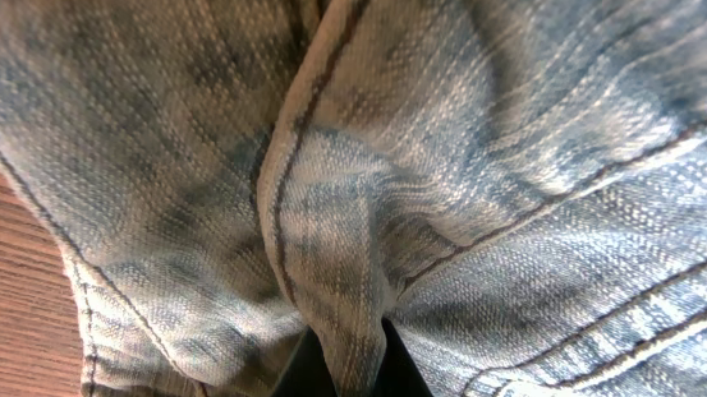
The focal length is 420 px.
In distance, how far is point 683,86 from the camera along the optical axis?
6.7cm

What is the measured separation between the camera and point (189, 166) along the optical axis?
0.074 meters

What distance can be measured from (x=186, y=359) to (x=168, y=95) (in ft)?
0.228

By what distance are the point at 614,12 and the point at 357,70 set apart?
0.040 meters

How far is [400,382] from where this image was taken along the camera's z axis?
0.211ft

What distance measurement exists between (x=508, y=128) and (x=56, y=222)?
3.36 inches

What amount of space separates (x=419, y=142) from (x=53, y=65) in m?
0.058

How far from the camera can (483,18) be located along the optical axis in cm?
6.0

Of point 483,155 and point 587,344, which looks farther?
point 587,344

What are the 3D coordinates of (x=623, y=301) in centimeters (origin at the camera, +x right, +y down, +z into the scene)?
(6.2, 2.4, 9.4)

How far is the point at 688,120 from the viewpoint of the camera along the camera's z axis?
0.071m

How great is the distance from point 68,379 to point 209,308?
1.98 inches

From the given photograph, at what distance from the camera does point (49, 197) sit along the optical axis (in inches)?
3.00

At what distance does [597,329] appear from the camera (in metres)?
0.099

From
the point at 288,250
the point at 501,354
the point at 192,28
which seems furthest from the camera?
the point at 501,354

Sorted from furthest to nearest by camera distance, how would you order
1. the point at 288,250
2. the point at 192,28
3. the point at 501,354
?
the point at 501,354 → the point at 288,250 → the point at 192,28

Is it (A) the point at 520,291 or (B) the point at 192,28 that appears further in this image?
(A) the point at 520,291

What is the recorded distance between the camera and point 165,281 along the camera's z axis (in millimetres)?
90

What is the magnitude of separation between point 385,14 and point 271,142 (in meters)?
0.028

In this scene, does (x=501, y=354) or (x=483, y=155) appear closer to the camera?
(x=483, y=155)

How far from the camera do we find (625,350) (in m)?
0.101

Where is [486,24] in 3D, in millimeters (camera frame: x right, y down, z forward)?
(20, -26, 60)

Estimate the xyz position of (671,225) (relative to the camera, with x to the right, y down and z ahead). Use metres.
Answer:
(0.065, 0.005, 0.083)
